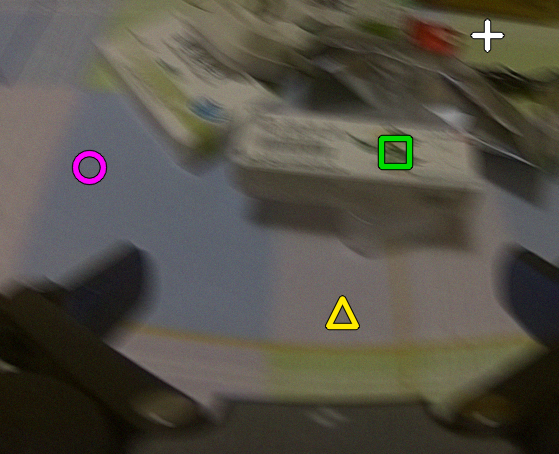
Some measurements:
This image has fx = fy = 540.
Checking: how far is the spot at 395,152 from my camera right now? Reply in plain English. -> 276 mm.
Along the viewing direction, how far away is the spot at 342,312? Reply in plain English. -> I'd say 292 mm.
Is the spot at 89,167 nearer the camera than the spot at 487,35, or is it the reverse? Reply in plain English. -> Going with the spot at 89,167.
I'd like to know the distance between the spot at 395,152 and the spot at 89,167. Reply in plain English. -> Best guess: 192 mm.
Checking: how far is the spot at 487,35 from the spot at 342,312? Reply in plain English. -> approx 291 mm
